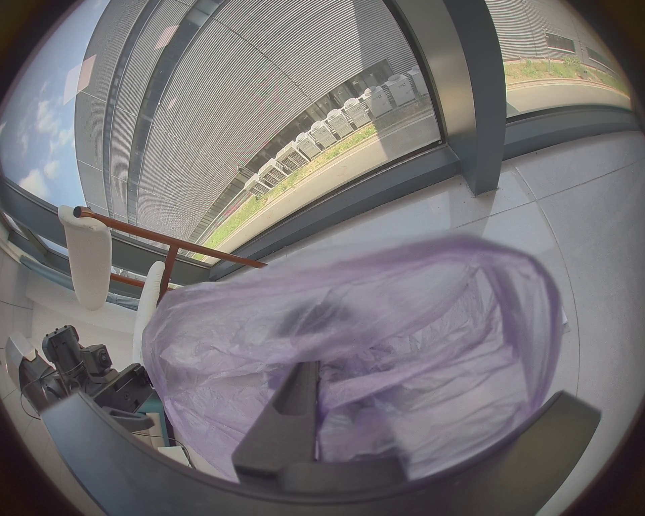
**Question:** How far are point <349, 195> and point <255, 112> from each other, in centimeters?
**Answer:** 32.9 cm

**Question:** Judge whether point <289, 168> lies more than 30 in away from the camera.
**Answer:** nope

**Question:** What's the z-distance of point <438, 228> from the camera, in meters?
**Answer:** 0.354 m

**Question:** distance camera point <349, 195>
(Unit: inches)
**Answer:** 19.3 in

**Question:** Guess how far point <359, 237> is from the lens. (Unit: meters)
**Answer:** 0.487 m

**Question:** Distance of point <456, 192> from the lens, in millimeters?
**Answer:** 342 mm

